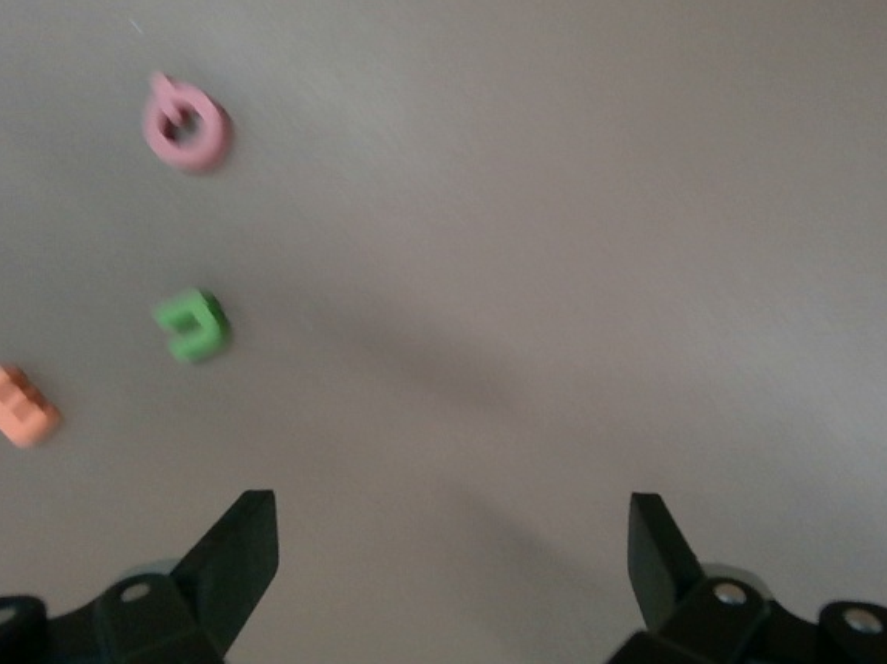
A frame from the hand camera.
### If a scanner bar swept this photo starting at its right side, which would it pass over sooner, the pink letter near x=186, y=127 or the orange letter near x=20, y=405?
the pink letter

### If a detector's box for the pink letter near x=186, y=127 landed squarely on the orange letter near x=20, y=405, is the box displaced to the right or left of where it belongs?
left

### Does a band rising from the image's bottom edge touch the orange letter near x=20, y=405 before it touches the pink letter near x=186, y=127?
yes

